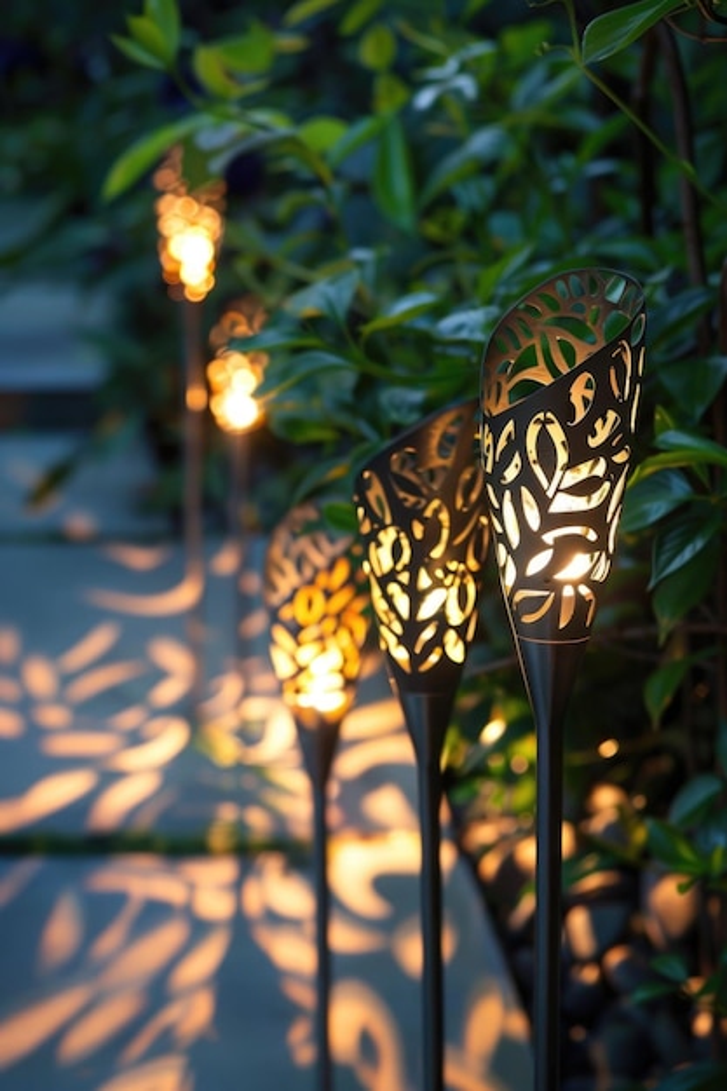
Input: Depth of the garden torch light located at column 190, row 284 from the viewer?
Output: 2.47 m
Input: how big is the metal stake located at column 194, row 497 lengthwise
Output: 0.50 m
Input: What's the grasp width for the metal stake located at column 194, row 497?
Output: 0.02 m
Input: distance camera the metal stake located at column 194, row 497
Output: 2.69 m
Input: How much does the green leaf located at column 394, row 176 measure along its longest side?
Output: 0.10 m
